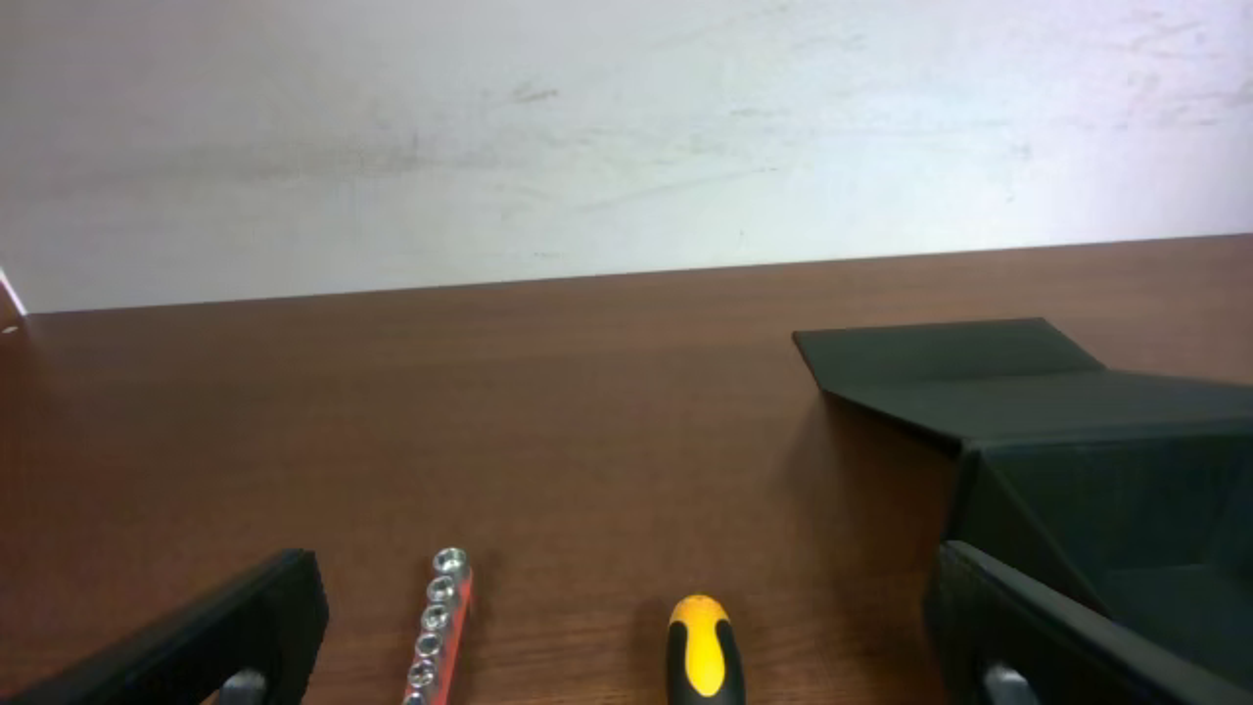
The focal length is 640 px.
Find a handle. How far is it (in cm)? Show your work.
Location: (701, 655)
Edges: (668, 650), (737, 650)
Span in the image = 737 − 668 = 69 px
Physical span ≈ 2.6 cm
Distance = focal length × physical span ÷ span in the image = 640 × 2.6 ÷ 69 = 24.1 cm
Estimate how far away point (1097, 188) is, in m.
0.606
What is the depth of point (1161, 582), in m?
0.286
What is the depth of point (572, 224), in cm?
58.3
